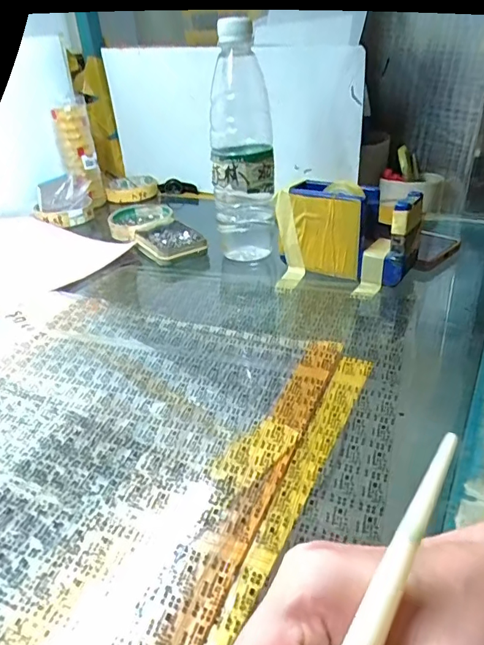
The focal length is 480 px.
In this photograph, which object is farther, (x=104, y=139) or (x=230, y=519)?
(x=104, y=139)

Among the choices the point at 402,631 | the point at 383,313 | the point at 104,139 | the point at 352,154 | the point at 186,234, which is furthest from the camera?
the point at 104,139

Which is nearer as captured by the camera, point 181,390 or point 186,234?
point 181,390

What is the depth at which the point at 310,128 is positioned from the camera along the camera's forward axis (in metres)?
0.67

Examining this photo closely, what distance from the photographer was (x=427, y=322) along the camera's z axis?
70.8 cm

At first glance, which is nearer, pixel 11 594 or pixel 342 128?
pixel 11 594

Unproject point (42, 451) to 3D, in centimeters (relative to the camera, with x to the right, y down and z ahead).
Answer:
(-12.1, 7.8, 29.1)

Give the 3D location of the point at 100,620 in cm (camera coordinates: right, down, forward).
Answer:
(-6.0, 12.5, 20.2)

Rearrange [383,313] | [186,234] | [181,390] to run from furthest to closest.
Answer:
[186,234]
[383,313]
[181,390]

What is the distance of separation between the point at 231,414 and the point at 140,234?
0.36 m

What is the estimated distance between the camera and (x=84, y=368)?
0.36 m

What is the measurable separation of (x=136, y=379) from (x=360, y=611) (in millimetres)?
234

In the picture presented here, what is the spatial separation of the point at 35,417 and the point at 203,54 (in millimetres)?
544

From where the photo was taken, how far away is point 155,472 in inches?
10.56

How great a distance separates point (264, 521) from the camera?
0.24 m

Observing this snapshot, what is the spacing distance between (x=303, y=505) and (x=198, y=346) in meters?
0.16

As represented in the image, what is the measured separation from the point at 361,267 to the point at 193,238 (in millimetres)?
215

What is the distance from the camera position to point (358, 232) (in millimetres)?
457

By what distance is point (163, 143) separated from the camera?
0.85 meters

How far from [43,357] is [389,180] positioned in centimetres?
51.6

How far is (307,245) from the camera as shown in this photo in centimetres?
48.8

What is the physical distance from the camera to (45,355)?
1.247 feet

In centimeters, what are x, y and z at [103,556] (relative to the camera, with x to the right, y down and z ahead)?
(-6.5, 11.0, 22.6)
